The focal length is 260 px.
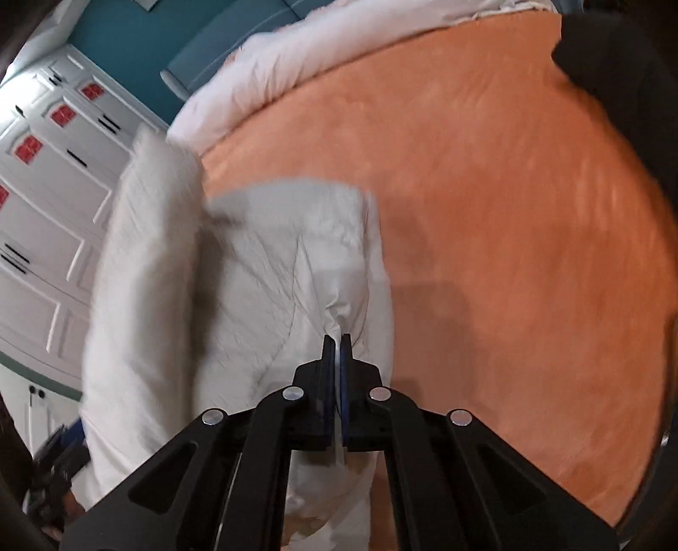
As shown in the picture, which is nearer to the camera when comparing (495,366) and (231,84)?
(495,366)

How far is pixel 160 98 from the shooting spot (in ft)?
4.222

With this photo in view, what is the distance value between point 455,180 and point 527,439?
19.7 cm

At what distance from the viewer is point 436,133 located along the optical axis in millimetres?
228

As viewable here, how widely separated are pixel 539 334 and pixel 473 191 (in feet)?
0.392

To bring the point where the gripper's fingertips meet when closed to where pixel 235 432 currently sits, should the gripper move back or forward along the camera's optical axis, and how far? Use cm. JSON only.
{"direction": "back", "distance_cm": 6.4}

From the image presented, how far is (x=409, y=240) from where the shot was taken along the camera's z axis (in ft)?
0.626

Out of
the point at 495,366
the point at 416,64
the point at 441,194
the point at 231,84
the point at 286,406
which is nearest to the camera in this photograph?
the point at 286,406

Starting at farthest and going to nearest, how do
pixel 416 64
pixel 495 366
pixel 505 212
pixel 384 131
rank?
pixel 416 64, pixel 384 131, pixel 505 212, pixel 495 366

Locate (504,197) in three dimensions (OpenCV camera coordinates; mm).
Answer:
(125, -61, 161)

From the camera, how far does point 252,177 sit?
16.37 inches

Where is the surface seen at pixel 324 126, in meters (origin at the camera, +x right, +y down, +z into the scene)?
(-0.026, -0.244, 0.365)

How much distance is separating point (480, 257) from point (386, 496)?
16.7 centimetres

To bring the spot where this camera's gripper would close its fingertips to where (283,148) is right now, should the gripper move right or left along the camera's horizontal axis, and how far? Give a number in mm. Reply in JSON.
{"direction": "left", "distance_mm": 100}

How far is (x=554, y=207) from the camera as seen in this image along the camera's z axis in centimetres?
13.5

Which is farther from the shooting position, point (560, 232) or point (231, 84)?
point (231, 84)

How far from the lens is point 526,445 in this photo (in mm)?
91

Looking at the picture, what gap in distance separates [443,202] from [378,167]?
9.0cm

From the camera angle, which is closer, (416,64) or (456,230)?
(456,230)

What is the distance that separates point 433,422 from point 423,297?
0.347ft

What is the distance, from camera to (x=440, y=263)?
17.0cm

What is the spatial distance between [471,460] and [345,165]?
0.292 metres

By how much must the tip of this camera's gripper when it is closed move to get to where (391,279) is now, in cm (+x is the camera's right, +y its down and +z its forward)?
(3.6, -3.5, 5.6)

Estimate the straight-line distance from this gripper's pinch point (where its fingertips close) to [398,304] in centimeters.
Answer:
6.1

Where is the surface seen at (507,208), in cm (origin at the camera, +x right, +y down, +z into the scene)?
(12.3, -5.1, 15.7)

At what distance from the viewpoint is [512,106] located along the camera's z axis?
19.0cm

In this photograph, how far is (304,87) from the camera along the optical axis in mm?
581
